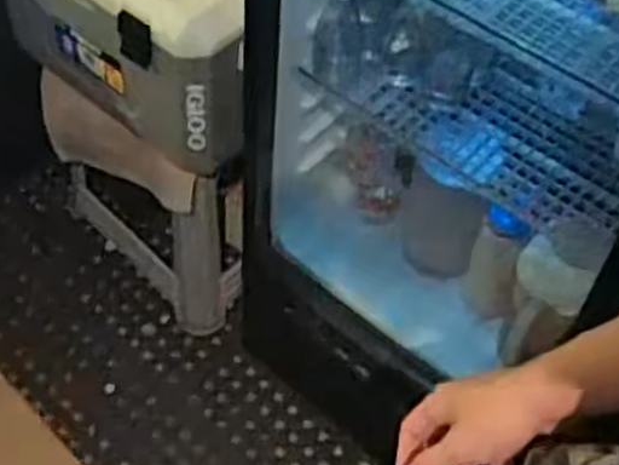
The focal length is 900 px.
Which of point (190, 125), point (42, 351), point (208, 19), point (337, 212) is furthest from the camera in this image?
point (42, 351)

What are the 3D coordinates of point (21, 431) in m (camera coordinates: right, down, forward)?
(-0.483, 0.325, 1.574)

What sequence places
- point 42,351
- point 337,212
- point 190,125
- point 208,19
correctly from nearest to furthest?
point 208,19 → point 190,125 → point 337,212 → point 42,351

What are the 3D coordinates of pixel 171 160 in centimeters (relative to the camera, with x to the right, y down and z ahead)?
(-20.7, -10.9, 134.8)

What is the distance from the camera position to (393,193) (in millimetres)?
1371

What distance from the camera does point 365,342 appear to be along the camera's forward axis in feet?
4.65

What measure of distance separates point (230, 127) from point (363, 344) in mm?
389

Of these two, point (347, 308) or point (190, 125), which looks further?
point (347, 308)

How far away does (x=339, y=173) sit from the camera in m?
1.36

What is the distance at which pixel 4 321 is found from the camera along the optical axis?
1.70 meters

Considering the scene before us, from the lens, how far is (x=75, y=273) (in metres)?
1.76

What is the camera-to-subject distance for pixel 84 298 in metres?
1.74

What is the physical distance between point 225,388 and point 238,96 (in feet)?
1.92

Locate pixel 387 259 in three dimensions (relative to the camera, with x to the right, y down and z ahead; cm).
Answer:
(11.9, 3.8, 140.8)

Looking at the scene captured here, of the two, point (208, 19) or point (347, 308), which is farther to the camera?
point (347, 308)

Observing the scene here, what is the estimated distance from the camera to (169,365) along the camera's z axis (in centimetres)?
165.8

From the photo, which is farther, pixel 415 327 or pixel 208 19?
pixel 415 327

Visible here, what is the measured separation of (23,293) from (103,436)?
32.4 cm

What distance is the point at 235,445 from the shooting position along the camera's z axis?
1595 millimetres

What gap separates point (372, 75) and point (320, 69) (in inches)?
2.67

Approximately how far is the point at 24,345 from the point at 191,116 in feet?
2.24

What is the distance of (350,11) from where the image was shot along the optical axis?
1.10 meters

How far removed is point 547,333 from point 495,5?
1.445ft
